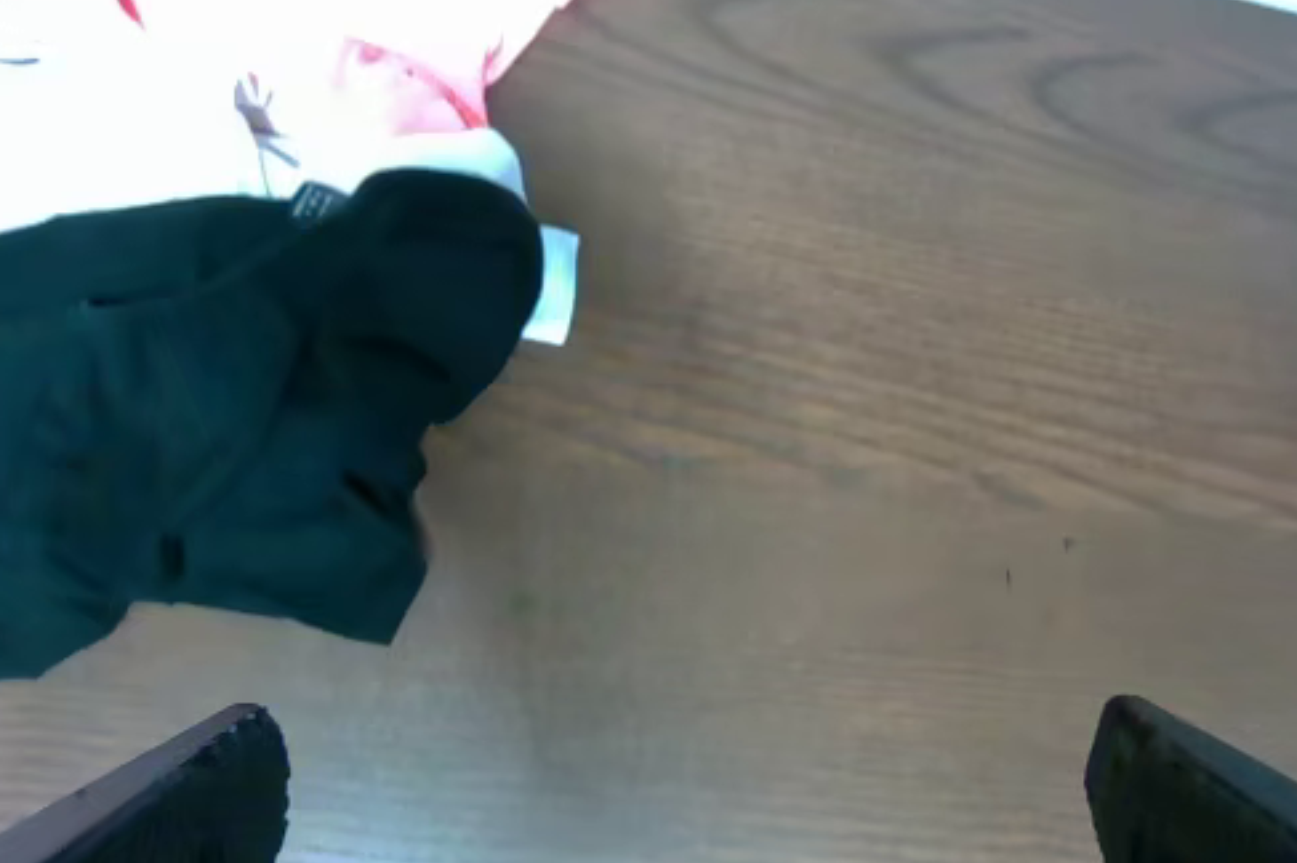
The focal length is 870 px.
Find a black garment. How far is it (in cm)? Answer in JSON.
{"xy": [134, 392], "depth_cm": 29.4}
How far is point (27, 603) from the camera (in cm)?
27.2
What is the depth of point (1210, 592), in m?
0.432
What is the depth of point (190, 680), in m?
0.322
